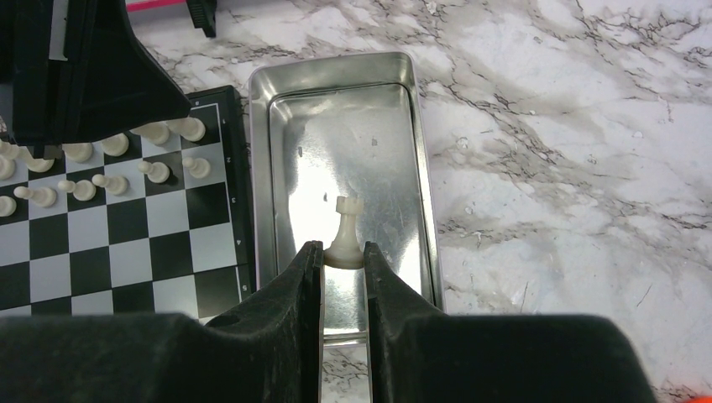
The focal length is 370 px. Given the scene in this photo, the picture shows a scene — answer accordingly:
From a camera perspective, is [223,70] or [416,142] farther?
[223,70]

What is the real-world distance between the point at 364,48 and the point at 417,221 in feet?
0.49

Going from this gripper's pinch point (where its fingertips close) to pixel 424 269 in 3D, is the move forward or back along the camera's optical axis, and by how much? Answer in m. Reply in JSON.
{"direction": "forward", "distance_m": 0.119}

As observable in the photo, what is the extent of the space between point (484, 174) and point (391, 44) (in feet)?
0.43

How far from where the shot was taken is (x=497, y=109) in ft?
0.94

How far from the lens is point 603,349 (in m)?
0.03

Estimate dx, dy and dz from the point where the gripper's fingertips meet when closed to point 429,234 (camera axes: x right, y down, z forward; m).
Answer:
(0.058, 0.004, 0.122)

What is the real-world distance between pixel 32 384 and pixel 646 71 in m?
0.38

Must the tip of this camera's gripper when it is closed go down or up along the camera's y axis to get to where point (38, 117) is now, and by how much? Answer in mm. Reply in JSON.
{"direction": "up", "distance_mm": 57}

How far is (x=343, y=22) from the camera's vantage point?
0.31 metres

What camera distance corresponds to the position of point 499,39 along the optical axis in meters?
0.30

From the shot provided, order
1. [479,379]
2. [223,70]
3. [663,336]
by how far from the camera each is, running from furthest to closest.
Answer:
[223,70], [663,336], [479,379]

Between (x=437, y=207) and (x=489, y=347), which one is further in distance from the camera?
(x=437, y=207)

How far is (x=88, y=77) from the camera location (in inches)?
7.05

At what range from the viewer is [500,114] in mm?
286

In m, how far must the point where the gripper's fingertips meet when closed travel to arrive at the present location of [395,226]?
0.13

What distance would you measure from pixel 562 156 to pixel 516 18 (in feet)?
0.40

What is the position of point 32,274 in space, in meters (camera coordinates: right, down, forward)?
(-0.247, 0.053, 0.273)

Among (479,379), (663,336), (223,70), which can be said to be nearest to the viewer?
(479,379)

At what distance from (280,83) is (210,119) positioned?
62 mm

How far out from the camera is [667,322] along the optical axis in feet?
0.83

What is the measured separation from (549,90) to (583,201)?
0.299 ft

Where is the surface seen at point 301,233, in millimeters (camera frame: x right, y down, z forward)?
(-44, 23, 279)

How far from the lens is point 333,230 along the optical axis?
0.28 m

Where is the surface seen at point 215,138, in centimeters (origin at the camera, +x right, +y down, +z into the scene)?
(-11.0, -5.0, 28.1)

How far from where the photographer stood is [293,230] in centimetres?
28.0

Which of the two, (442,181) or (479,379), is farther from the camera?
(442,181)
